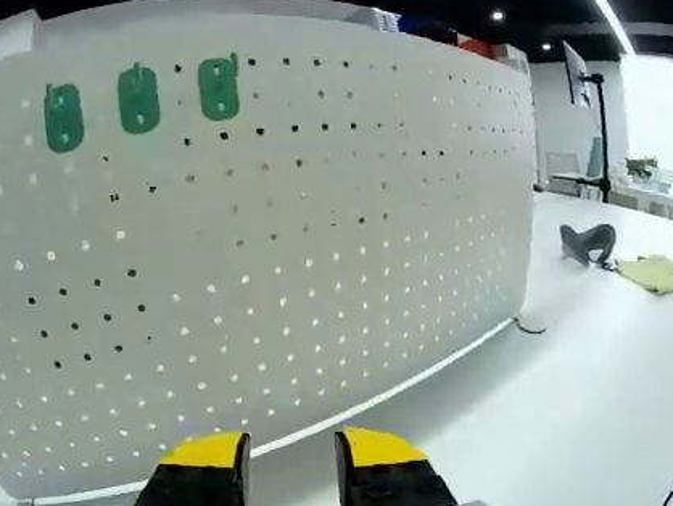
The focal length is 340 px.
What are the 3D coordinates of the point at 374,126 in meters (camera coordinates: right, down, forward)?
(0.033, -0.104, 0.267)

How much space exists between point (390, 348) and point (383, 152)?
0.629 ft

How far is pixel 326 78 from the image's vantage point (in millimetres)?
236

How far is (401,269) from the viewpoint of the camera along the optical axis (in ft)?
1.044

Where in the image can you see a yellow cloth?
(656, 273)

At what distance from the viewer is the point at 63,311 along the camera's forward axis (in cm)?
17.0

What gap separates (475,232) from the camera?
1.221 ft

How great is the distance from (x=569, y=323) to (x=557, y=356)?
107 millimetres

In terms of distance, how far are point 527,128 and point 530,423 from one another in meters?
0.372

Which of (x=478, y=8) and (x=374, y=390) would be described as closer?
(x=374, y=390)

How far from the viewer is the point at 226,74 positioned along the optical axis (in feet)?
0.645

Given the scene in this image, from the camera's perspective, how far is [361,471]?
0.237 ft

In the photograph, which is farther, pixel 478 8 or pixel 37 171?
pixel 478 8

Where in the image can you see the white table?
(535, 442)

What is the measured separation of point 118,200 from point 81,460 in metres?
0.225

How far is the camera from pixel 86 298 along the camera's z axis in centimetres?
17.8

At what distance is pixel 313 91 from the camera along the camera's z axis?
23.3cm

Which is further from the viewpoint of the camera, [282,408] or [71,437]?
[282,408]

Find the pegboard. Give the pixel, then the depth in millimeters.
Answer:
(243,247), 232 millimeters

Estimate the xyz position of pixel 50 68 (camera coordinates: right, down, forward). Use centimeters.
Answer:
(-17.0, -12.1, 13.2)
